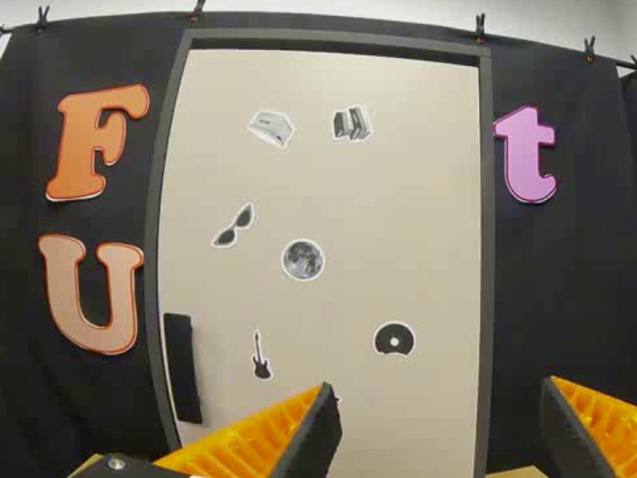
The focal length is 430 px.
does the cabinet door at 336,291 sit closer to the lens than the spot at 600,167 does Yes
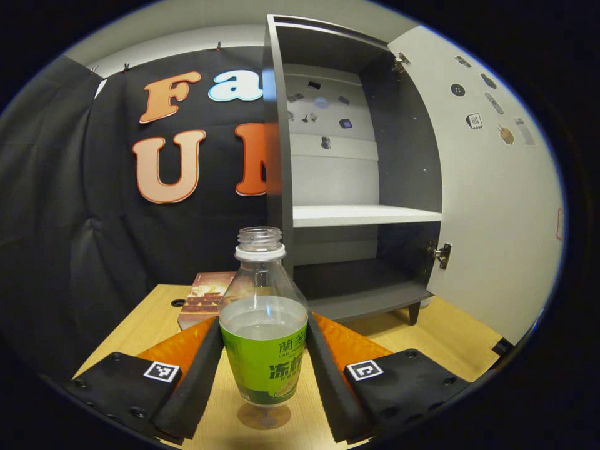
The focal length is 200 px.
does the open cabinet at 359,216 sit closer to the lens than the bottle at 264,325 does No
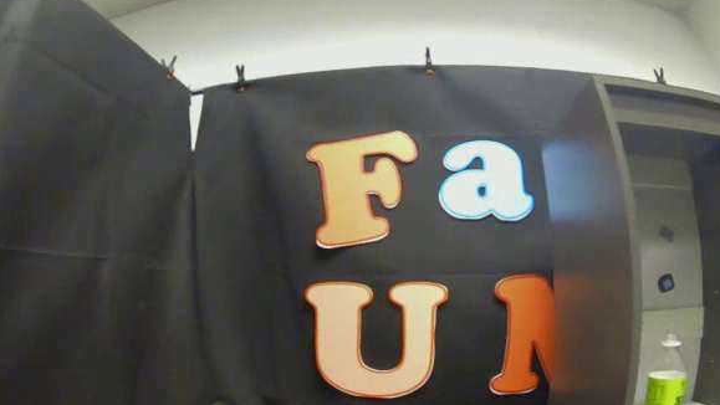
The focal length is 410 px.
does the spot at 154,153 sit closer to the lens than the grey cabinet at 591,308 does No
